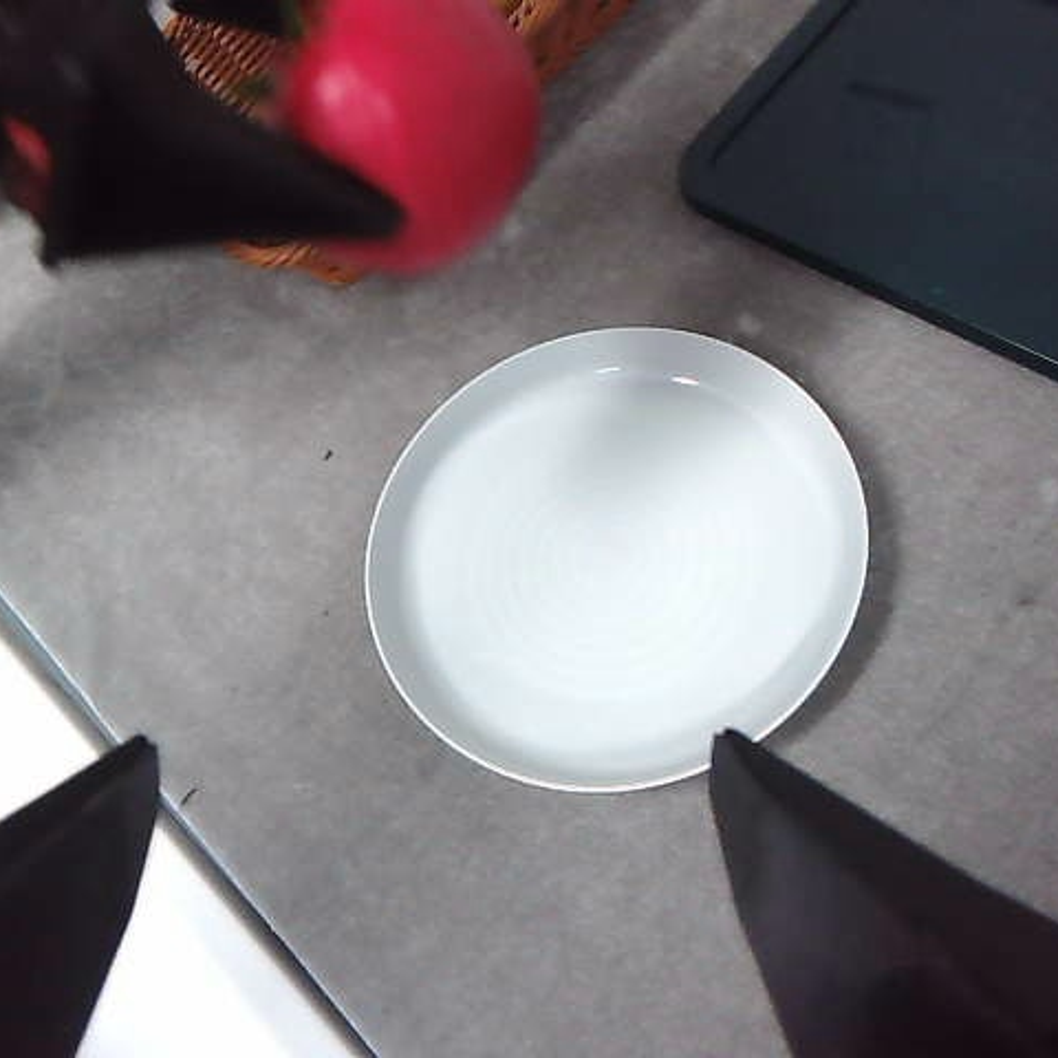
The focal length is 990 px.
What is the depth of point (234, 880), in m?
0.38
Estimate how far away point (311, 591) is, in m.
0.42
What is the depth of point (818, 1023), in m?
0.10
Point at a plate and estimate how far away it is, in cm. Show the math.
Pixel: (618, 554)
Opposite edges: (393, 684), (838, 432)
Size in the image = sqrt((838 - 393)^2 + (684 - 432)^2) = 511 px
Actual size: about 18.5 cm
Distance = focal length * actual size / size in the image = 990 * 18.5 / 511 = 35.8 cm
